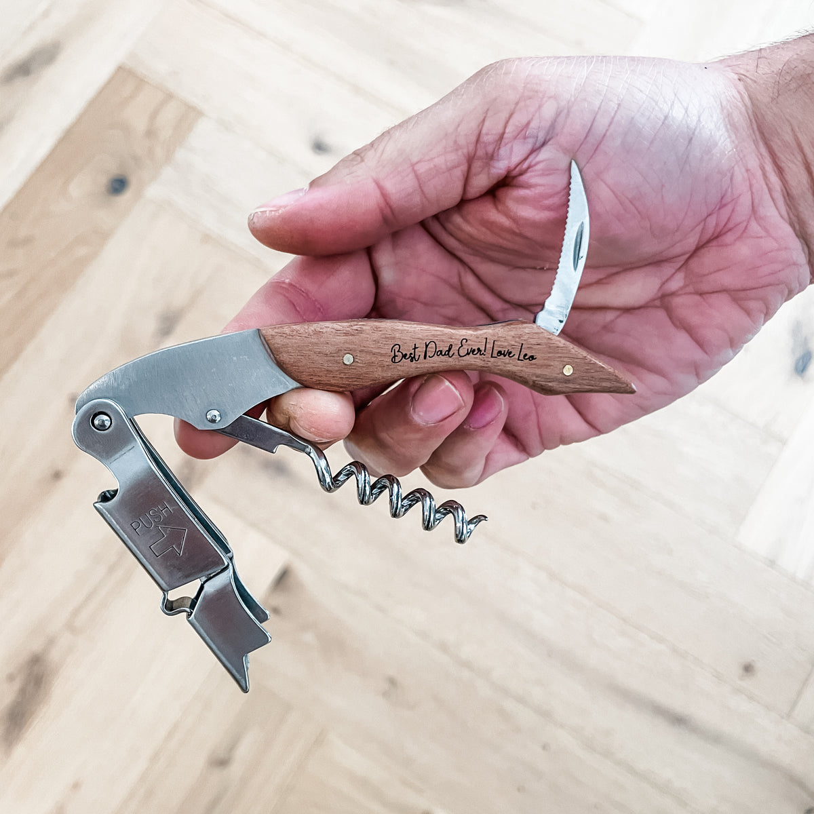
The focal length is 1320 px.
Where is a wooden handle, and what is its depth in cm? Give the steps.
Position in the image: (433, 355)
Edges: (267, 342), (631, 384)
Size in the image = √((631 − 267)² + (384 − 342)²) = 366 px
Physical size ≈ 7.6 cm
Depth = focal length × physical size / size in the image = 1320 × 7.6 / 366 = 27.4 cm
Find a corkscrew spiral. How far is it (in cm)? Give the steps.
Position in the image: (361, 476)
Edges: (229, 424), (473, 530)
Size in the image = √((473 − 229)² + (530 − 424)²) = 266 px
Physical size ≈ 5.8 cm
Depth = focal length × physical size / size in the image = 1320 × 5.8 / 266 = 28.8 cm
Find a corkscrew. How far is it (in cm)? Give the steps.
Position in the image: (281, 370)
Edges: (106, 517), (574, 293)
Size in the image = √((574 − 106)² + (517 − 293)²) = 519 px
Physical size ≈ 10.7 cm
Depth = focal length × physical size / size in the image = 1320 × 10.7 / 519 = 27.2 cm
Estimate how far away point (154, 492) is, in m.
0.270
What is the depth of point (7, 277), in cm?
37.6
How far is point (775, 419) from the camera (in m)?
0.373
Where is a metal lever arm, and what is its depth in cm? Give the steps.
Position in the image: (171, 536)
Edges: (85, 403), (247, 689)
Size in the image = √((247 − 85)² + (689 − 403)²) = 329 px
Physical size ≈ 6.7 cm
Depth = focal length × physical size / size in the image = 1320 × 6.7 / 329 = 26.9 cm
